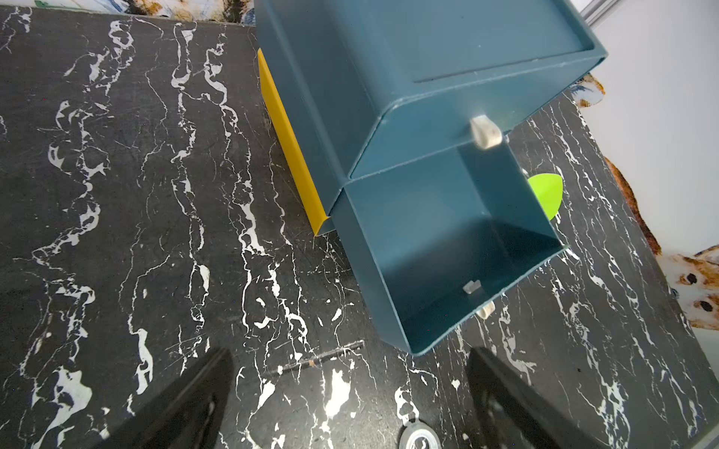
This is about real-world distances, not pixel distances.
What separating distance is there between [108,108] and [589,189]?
30.39 inches

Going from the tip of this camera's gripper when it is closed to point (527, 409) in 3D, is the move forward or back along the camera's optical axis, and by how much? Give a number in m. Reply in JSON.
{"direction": "back", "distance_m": 0.024}

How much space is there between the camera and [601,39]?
1.779 ft

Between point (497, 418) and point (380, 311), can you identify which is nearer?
point (497, 418)

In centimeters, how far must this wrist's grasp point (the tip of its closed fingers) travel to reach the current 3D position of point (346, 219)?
11.9

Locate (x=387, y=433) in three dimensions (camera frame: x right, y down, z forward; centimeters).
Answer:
(3.8, 21.6, 27.0)

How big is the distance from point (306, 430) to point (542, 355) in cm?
32.7

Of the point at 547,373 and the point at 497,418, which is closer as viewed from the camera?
the point at 497,418

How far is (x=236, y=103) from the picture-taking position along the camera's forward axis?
0.34 meters

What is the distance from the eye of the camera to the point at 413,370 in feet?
0.97

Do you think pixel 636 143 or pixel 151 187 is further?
pixel 636 143

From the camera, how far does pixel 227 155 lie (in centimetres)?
31.3

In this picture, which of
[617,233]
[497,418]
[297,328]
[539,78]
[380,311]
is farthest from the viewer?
[617,233]

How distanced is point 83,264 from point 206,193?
0.408 feet

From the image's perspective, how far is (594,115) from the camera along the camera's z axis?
57.3 cm

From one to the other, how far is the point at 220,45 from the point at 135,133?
165mm

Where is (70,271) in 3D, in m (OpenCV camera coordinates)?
(-0.267, 0.047, 0.239)

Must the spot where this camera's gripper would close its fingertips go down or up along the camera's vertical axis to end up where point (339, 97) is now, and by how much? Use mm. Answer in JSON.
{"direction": "up", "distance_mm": 118}

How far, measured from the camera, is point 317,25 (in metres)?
0.15

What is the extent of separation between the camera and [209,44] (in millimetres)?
352

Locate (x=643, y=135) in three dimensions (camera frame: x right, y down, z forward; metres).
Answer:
(0.591, -0.158, 0.508)

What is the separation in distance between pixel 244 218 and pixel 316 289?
0.11 metres

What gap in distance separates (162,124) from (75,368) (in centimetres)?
24.5

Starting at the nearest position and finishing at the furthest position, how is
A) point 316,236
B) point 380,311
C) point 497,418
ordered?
point 497,418
point 380,311
point 316,236

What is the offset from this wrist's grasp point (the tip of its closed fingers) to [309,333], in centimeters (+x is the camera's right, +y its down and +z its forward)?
(-4.7, 6.8, 18.3)

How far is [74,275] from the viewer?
239 mm

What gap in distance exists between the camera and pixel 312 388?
26.4 centimetres
